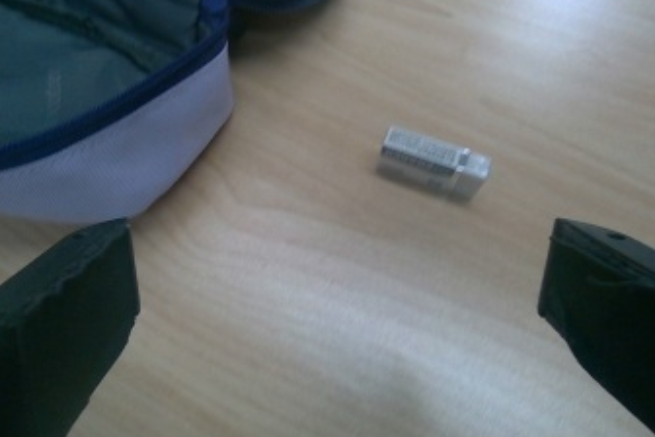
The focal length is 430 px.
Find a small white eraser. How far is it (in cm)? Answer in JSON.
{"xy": [425, 160], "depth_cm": 17.1}
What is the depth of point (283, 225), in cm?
17.5
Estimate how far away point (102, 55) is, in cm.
21.1
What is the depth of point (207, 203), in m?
0.18
